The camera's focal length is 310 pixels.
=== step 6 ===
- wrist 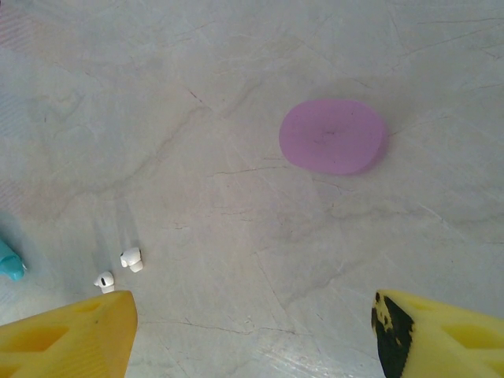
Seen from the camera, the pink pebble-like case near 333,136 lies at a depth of 16.7 centimetres.
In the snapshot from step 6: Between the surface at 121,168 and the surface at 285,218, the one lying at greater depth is the surface at 121,168.
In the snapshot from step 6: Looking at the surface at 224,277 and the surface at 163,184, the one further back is the surface at 163,184.
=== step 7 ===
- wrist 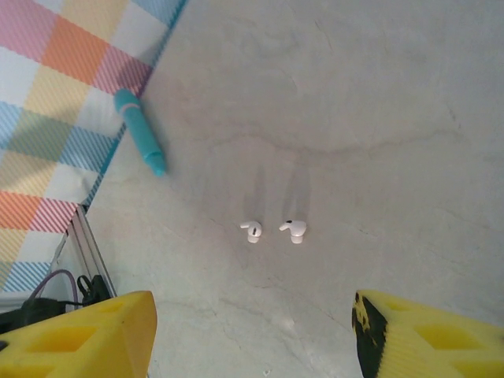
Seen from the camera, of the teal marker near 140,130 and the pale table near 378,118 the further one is the teal marker.
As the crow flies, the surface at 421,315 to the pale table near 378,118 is 24.3 centimetres.
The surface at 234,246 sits 36.4 centimetres from the camera.
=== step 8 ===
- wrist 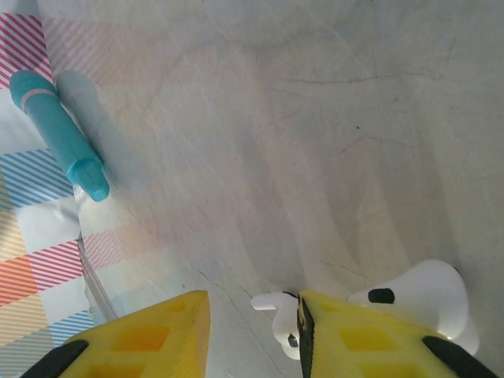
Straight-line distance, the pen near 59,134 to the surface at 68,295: 41.3 centimetres.
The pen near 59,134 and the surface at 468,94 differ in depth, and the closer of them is the surface at 468,94.
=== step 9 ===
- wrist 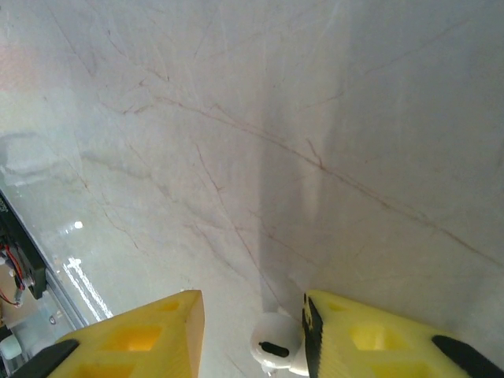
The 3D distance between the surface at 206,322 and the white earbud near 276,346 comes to 4.8 centimetres.
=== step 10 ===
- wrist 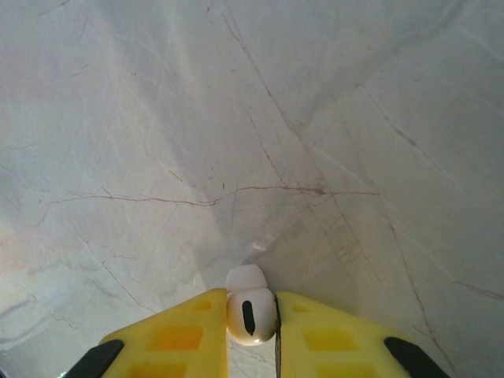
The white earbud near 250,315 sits 8.2 centimetres from the camera.
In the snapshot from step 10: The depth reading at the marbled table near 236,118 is 8.8 centimetres.
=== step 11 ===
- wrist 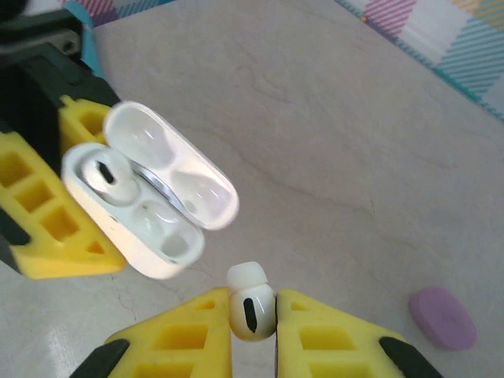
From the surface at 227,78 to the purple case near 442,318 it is 41.1 centimetres.
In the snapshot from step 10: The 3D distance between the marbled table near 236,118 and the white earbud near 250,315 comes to 5.4 centimetres.
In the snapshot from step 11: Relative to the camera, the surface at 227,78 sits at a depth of 47.9 centimetres.
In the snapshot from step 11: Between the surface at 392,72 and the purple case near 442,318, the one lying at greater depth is the surface at 392,72.
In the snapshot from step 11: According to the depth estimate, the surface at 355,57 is 51.3 centimetres from the camera.
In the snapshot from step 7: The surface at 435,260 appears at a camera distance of 22.8 centimetres.
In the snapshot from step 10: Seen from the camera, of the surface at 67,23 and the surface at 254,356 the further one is the surface at 67,23.
